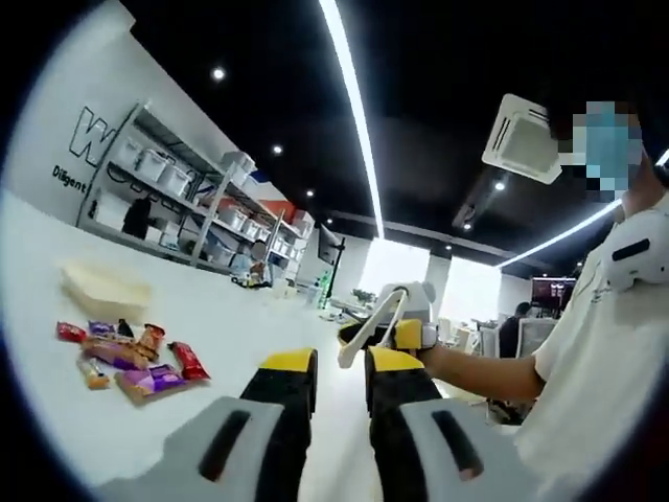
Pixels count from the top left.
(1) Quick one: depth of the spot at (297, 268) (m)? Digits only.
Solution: 4.88
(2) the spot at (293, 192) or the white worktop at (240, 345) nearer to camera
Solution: white worktop at (240, 345)
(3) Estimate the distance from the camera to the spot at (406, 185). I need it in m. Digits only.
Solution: 3.56
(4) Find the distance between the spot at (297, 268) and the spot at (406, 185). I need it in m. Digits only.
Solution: 2.89
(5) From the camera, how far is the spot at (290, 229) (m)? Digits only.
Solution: 4.36
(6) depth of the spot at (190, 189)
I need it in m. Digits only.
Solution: 2.51
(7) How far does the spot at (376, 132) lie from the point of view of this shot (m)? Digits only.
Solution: 2.52
